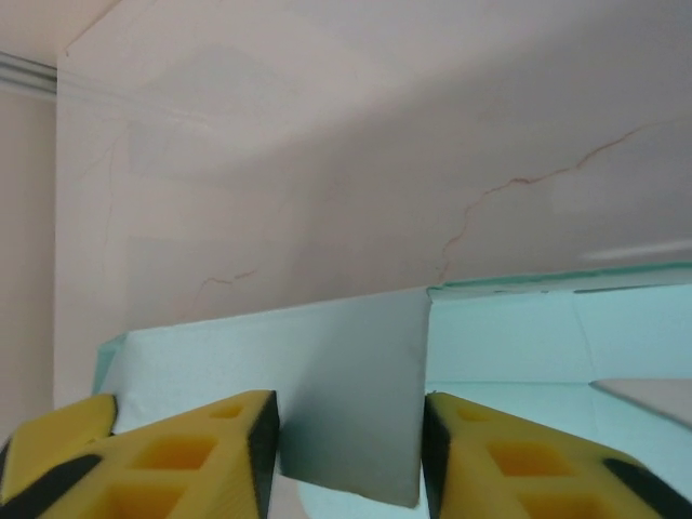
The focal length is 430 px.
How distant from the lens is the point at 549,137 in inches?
6.85

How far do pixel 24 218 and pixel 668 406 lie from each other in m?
0.769

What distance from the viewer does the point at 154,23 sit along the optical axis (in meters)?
0.404

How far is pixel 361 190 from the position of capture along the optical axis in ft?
0.784

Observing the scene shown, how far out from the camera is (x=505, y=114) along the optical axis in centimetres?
18.6

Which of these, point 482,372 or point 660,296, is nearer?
point 660,296

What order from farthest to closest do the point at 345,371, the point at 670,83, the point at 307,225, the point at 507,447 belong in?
1. the point at 307,225
2. the point at 670,83
3. the point at 345,371
4. the point at 507,447

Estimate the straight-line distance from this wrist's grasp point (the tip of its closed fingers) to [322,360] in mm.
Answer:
13

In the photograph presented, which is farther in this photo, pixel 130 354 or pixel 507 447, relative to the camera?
pixel 130 354

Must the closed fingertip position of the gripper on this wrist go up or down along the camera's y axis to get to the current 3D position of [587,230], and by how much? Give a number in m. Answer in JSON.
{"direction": "up", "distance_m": 0.045}

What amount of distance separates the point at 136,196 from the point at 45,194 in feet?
1.085

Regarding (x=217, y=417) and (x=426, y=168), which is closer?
(x=217, y=417)

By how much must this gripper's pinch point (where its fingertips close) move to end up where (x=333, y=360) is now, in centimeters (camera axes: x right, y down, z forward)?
(-0.4, -1.1, 0.2)

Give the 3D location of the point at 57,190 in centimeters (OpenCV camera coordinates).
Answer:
(-41.0, -9.9, 60.3)

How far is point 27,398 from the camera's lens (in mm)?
630

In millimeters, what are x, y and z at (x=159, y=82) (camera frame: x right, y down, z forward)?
(-174, -167, 398)

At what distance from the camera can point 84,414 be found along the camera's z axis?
155 mm

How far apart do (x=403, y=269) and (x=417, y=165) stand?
5.3 centimetres

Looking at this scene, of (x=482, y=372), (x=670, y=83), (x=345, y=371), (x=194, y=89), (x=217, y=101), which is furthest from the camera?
(x=194, y=89)

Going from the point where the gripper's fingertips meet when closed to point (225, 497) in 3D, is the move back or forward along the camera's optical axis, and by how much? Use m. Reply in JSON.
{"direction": "back", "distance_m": 0.035}

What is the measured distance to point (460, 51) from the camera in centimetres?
20.0

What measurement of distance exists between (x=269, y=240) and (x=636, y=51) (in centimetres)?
21.9

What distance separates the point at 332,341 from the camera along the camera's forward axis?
3.87 inches

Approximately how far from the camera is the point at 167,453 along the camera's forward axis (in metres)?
0.071

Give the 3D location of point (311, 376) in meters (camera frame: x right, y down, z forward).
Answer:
(-0.007, 0.027, 0.099)

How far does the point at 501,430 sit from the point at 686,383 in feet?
0.389

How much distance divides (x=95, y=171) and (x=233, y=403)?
52.3 centimetres
